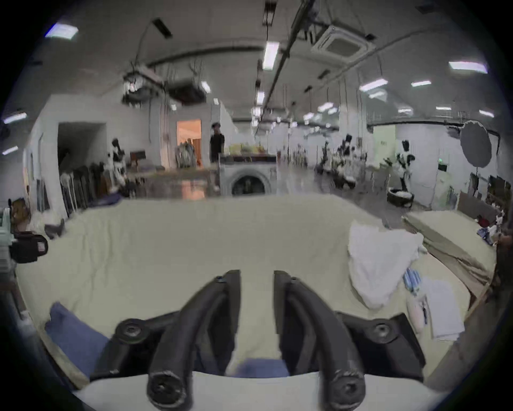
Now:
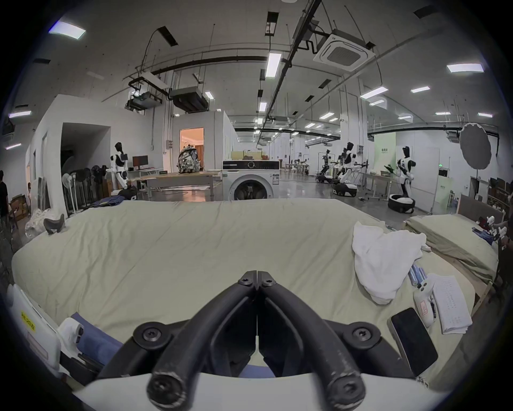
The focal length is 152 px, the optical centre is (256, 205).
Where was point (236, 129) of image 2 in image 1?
[233, 120]
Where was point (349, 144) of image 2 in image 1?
[348, 136]
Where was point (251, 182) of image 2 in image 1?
[248, 177]
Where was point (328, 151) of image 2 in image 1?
[326, 143]
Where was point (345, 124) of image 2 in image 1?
[344, 116]
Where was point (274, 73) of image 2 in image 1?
[271, 64]
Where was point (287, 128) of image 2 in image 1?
[285, 119]
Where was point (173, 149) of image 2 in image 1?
[171, 143]
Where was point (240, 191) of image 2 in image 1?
[238, 185]
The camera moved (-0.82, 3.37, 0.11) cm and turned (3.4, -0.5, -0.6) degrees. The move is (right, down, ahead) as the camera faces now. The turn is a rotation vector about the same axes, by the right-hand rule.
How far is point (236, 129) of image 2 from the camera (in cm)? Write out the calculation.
Match in image 1: (233, 120)
Lens distortion: too large to triangulate
Estimated depth ≈ 741.5 cm
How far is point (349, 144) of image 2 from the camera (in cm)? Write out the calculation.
Match in image 1: (348, 136)
Lens distortion: too large to triangulate
Estimated depth ≈ 357.7 cm
